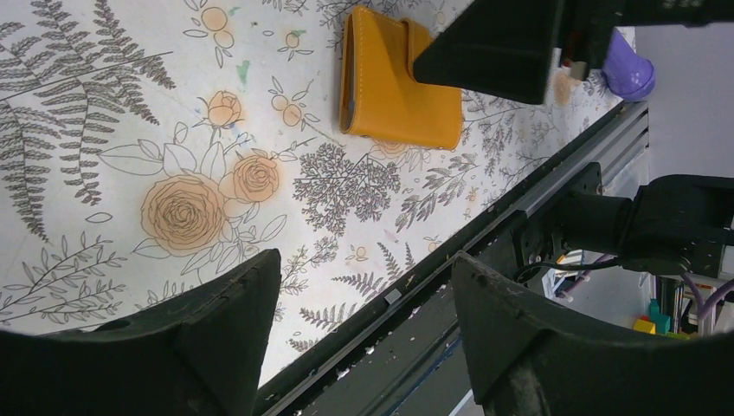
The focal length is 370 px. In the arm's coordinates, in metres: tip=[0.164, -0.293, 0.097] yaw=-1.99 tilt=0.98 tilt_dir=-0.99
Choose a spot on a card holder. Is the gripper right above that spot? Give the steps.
Card holder: at (401, 110)
Spot straight below the gripper: (270, 232)
Error right in the picture ≈ 0.081 m
Error up in the picture ≈ 0.076 m
Picture right, in the arm's axes = (cos(yaw), sin(yaw)) = (cos(-1.99), sin(-1.99)) = (-0.407, -0.913)
Picture up, in the arm's axes = (-sin(yaw), cos(yaw)) = (0.913, -0.407)
Move = error right × picture right + error up × picture up = 0.081 × (-0.407, -0.913) + 0.076 × (0.913, -0.407) = (0.036, -0.105) m
Goal = tip + move = (0.164, -0.293) + (0.036, -0.105) = (0.200, -0.398) m
Length of the move = √(0.036² + (-0.105)²) = 0.111 m
Lined up (within 0.02 m)? 0.111 ≥ 0.02, so no
